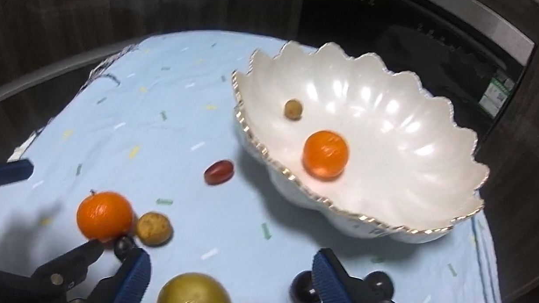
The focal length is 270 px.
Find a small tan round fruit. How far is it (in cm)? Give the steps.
Position in the image: (153, 228)
Endpoints: (145, 213), (161, 244)
Size in the image = sqrt((161 - 145)^2 + (244 - 213)^2) = 35 px
True size: about 2.6 cm
Distance from the camera = focal length * true size / size in the image = 270 * 2.6 / 35 = 20.1 cm
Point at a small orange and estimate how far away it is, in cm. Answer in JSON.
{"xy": [326, 153], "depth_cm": 22.6}
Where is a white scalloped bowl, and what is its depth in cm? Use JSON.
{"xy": [411, 178], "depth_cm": 24.9}
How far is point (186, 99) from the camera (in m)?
0.32
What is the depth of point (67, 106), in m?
0.30
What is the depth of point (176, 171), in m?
0.25
